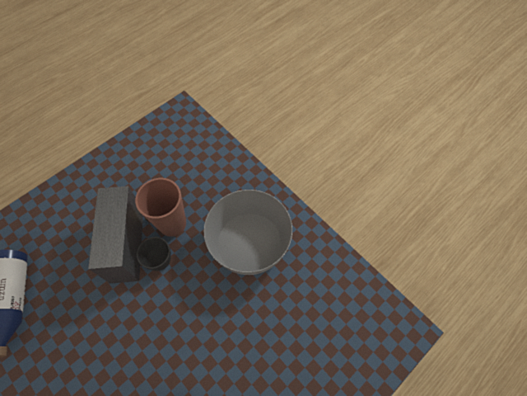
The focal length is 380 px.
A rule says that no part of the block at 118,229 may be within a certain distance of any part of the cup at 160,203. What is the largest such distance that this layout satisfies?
2.2 cm.
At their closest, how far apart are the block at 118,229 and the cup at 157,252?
0.5 cm.
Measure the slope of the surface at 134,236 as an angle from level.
90°.
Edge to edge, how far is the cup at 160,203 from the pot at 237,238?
4.4 cm.
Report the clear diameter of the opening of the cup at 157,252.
5.3 cm.
